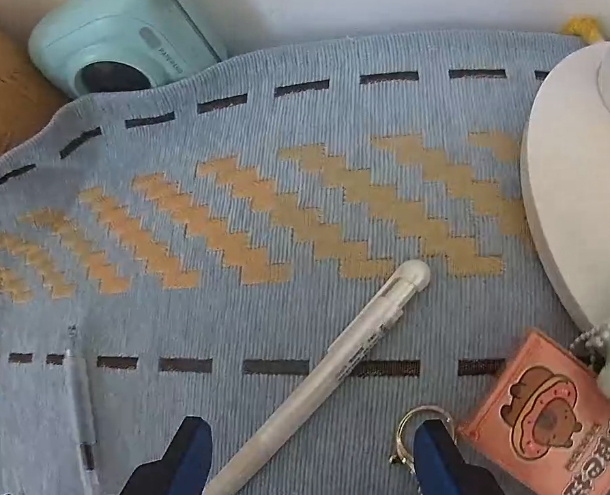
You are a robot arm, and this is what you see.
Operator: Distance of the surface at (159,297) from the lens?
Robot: Approximately 17.8 cm.
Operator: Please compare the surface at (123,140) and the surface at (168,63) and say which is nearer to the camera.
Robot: Looks like the surface at (168,63).
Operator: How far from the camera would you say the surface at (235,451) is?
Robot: Estimated at 14.8 cm.
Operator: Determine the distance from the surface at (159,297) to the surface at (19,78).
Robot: Around 13.2 cm.
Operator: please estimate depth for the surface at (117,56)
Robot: Roughly 15.7 cm from the viewpoint.
